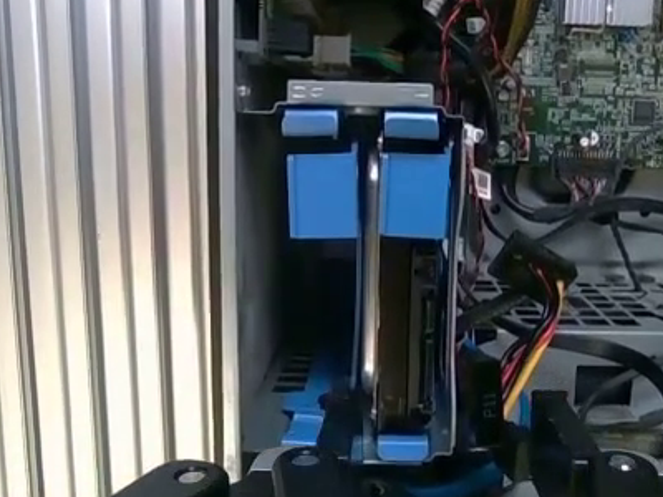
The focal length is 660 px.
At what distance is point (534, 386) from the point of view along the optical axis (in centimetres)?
26.5

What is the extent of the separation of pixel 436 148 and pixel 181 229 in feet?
0.668

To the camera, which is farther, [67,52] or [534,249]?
[67,52]

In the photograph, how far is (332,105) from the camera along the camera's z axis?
0.651ft

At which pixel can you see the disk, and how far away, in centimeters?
(413,307), 21.3 centimeters

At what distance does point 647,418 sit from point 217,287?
18.0 cm

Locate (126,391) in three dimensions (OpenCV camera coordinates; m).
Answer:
(-0.114, 0.080, 0.385)

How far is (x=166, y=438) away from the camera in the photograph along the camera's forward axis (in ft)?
1.275

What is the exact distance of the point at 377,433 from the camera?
0.218m

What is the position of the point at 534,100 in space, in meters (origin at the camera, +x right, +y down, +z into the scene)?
(0.104, -0.076, 0.324)

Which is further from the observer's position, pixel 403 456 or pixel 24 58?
pixel 24 58

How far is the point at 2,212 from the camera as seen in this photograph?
37.5 cm

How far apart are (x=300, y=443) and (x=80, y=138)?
22.7 cm

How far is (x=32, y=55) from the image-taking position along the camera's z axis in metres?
0.359

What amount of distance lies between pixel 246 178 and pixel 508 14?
13.5cm

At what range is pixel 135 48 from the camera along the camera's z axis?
0.353 m

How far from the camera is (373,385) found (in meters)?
0.219

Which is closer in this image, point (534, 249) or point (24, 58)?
point (534, 249)
